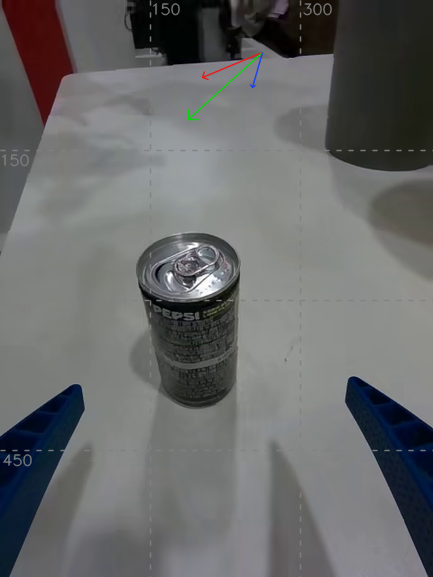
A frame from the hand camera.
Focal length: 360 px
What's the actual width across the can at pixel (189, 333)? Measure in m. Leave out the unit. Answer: 0.048
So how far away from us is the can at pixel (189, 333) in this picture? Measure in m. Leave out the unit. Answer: 0.175
